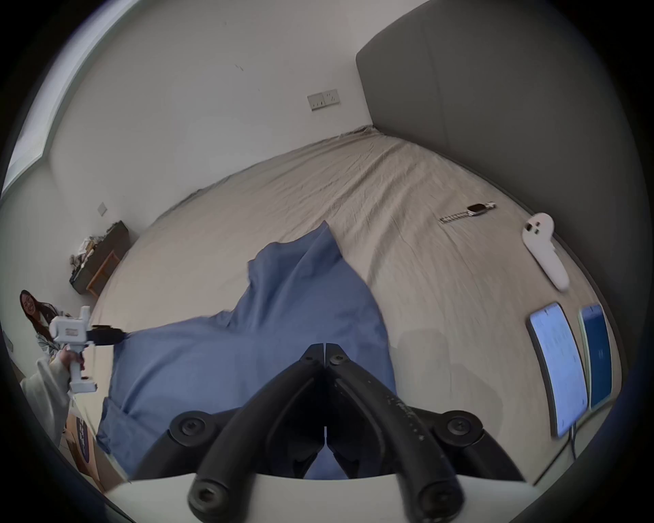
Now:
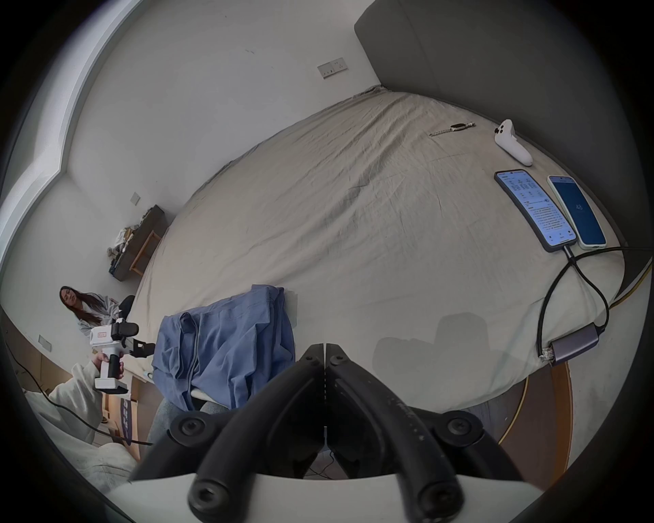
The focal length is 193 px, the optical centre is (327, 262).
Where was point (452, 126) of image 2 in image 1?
[468, 207]
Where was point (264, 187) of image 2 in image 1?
[213, 254]
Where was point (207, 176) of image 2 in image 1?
[173, 201]
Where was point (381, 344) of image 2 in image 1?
out of view
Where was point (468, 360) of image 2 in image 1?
out of view
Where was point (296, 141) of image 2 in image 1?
[265, 186]
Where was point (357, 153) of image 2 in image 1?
[334, 236]
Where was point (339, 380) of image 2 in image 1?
on the gripper
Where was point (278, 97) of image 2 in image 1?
[259, 125]
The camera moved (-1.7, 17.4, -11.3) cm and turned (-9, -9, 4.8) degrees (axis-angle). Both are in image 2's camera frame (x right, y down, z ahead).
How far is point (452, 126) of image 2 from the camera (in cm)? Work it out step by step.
Match in image 1: (468, 207)
Lens distortion: too large to triangulate
Depth by eye ≈ 33.5 cm
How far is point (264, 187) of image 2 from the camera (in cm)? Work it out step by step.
Match in image 1: (213, 254)
Lens distortion: too large to triangulate
Depth by eye ≈ 57.9 cm
